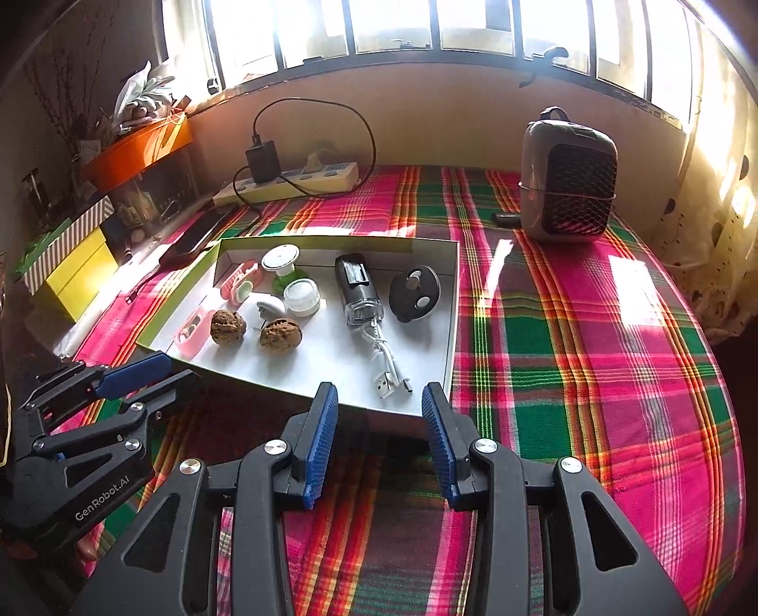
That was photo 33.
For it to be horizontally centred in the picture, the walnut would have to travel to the right.
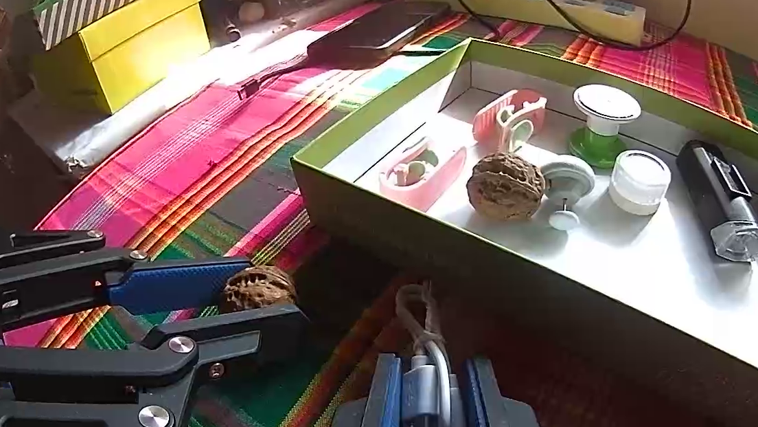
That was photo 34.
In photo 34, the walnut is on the right.
